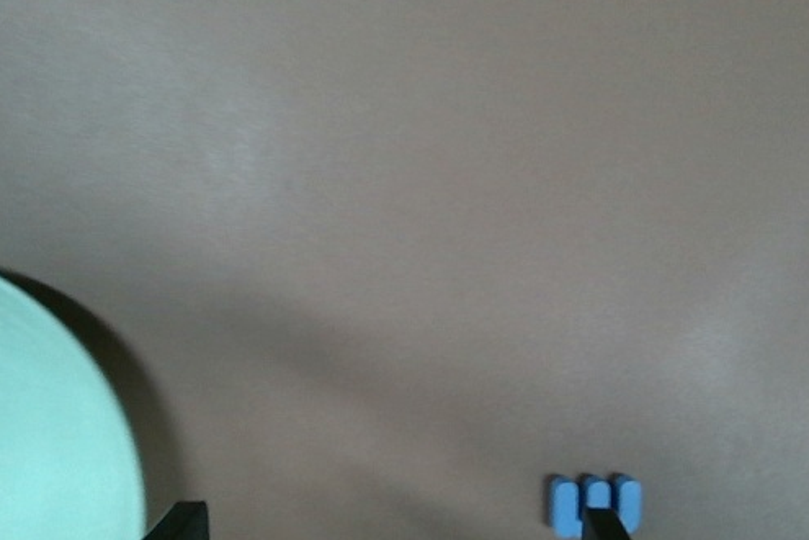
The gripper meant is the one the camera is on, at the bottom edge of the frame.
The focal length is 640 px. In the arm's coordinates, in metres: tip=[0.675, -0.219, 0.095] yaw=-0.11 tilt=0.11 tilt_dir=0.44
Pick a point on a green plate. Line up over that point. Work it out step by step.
Green plate: pixel (26, 488)
Going straight down, the gripper lands at: (389, 441)
Gap right in the picture ≈ -0.144 m
Gap up in the picture ≈ -0.012 m
Picture right, in the arm's axes = (cos(yaw), sin(yaw)) = (cos(-0.11), sin(-0.11)) = (0.994, -0.110)
Picture up, in the arm's axes = (-sin(yaw), cos(yaw)) = (0.110, 0.994)
Move = gap right * picture right + gap up * picture up = -0.144 * (0.994, -0.110) + (-0.012) * (0.110, 0.994) = (-0.144, 0.004) m
Target = tip + move = (0.675, -0.219) + (-0.144, 0.004) = (0.531, -0.215) m
Length of the move = sqrt((-0.144)^2 + 0.004^2) = 0.144 m
Lined up already (within 0.02 m)? 0.144 >= 0.02, so no
